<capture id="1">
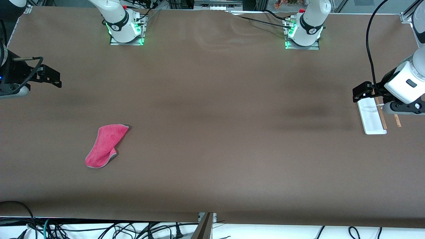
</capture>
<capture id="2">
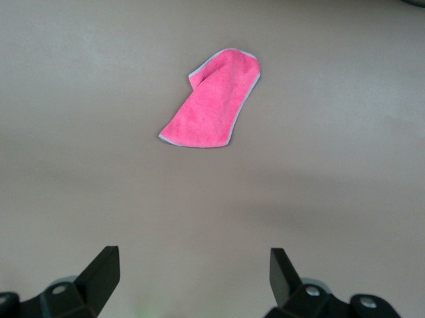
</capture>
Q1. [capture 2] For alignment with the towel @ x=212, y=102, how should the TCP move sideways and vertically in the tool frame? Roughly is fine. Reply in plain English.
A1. You'd go 1 cm right and 13 cm up.

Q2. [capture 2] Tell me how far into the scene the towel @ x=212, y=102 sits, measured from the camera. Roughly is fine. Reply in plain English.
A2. 53 cm.

